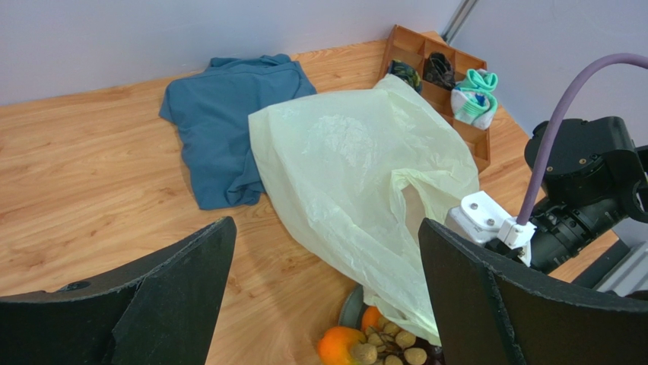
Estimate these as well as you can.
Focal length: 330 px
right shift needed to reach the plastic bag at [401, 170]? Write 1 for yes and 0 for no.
1
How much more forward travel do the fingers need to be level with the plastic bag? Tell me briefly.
Estimated 0.259 m.
